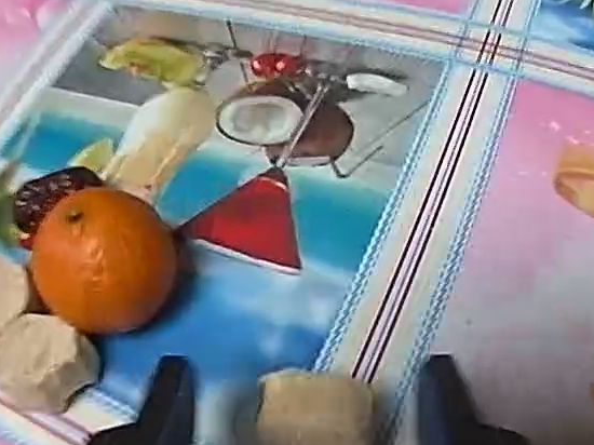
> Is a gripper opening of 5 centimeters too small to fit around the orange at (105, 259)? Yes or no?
no
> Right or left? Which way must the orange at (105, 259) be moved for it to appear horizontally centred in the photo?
right
